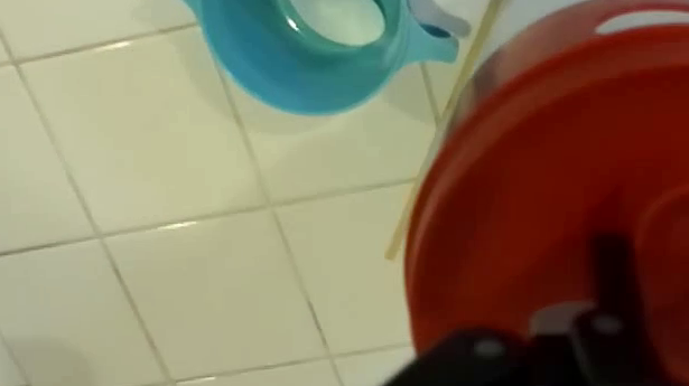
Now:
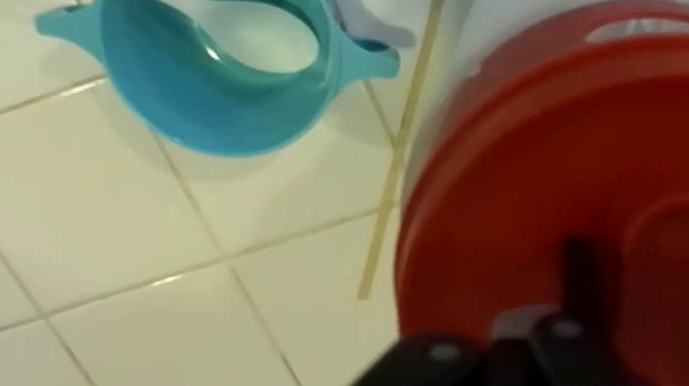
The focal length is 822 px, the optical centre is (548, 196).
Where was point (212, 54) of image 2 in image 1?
[289, 21]
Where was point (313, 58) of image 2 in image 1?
[378, 35]
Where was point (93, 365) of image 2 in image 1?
[136, 287]
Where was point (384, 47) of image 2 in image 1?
[446, 34]
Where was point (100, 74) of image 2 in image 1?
[188, 25]
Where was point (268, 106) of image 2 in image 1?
[332, 73]
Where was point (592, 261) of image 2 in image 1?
moved
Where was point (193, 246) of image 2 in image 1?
[243, 191]
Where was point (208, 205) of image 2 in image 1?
[263, 155]
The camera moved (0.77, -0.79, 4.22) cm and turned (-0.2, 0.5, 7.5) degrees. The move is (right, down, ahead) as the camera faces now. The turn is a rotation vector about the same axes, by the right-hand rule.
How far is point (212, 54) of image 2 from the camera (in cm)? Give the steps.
In image 1: (289, 21)
Lens distortion: small
Corrected for the turn = (289, 21) rotated by (0.2, -0.5, -7.5) degrees = (260, 53)
Shift in x = 260 − 212 = 48 px
Pixels from centre = 260 − 548 = -288 px
Depth = (focal length × move right − pixels from centre × move ahead) ÷ shift = (822 × 0.77 − (-288) × 4.22) ÷ 48 = (632.94 − (-1215.36)) ÷ 48 = 1848.3 ÷ 48 = 38.5 cm
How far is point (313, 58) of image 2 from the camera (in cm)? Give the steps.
In image 1: (378, 35)
Lens distortion: small
Corrected for the turn = (378, 35) rotated by (0.2, -0.5, -7.5) degrees = (351, 56)
Shift in x = 351 − 313 = 38 px
Pixels from centre = 351 − 548 = -197 px
Depth = (focal length × move right − pixels from centre × move ahead) ÷ shift = (822 × 0.77 − (-197) × 4.22) ÷ 38 = (632.94 − (-831.34)) ÷ 38 = 1464.28 ÷ 38 = 38.5 cm
